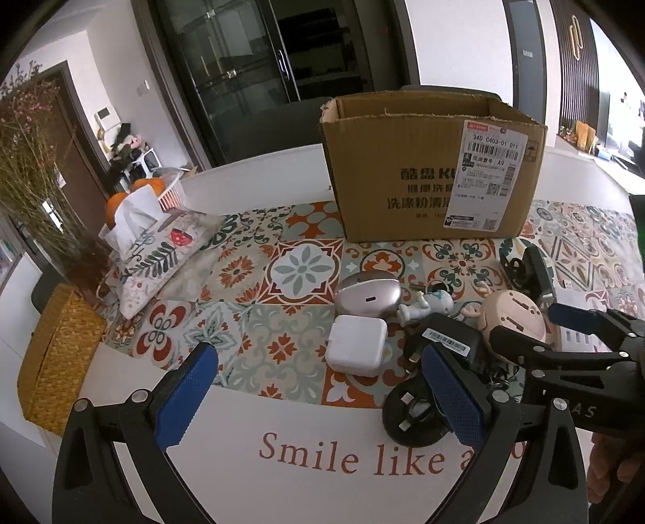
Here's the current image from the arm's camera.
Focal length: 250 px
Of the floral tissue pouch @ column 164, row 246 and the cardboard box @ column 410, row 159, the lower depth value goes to the cardboard box.
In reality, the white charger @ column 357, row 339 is 0.044 meters wide.
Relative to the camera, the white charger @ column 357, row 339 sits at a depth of 0.185 meters.
